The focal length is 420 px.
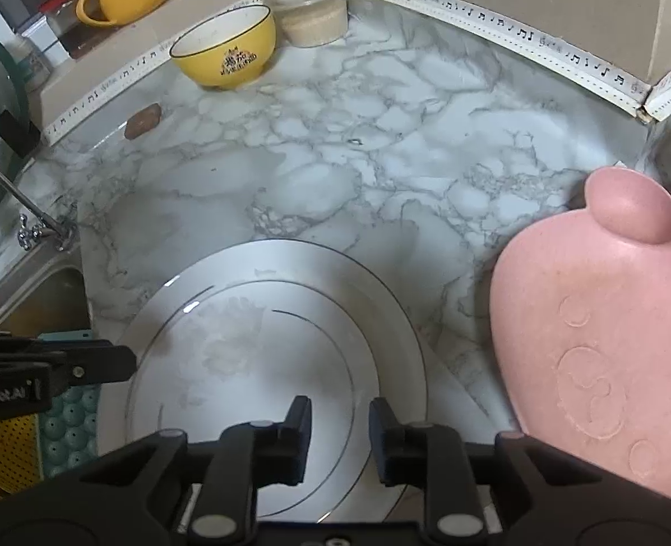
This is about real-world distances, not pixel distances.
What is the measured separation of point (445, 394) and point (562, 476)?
15.4 cm

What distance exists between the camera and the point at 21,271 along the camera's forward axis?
0.440 meters

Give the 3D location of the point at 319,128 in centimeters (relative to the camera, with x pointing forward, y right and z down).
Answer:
(37.9, -1.6, -13.7)

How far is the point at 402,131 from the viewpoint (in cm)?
34.8

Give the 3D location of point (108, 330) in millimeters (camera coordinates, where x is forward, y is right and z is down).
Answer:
(313, -191, 45)

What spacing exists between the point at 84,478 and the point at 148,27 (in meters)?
0.569

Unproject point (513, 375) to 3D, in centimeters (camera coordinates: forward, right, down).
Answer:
(18.5, 8.6, 4.8)

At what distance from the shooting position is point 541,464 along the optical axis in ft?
0.242

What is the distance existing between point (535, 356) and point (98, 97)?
0.581 m

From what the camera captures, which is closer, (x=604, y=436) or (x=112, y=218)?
(x=604, y=436)

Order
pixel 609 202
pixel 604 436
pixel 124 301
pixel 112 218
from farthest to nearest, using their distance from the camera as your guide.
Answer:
pixel 112 218 → pixel 124 301 → pixel 609 202 → pixel 604 436

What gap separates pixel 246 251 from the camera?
0.888ft

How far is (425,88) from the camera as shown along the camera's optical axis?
379mm

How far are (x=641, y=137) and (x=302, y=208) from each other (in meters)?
0.269

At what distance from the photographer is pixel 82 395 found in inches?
16.08

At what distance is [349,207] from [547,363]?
0.591 feet

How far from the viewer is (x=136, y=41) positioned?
1.481 feet

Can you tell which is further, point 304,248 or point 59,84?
point 59,84

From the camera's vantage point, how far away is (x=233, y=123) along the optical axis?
0.426 meters

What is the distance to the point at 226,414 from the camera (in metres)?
0.230

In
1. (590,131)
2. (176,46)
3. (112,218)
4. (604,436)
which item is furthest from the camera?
(176,46)

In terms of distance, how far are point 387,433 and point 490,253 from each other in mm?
193
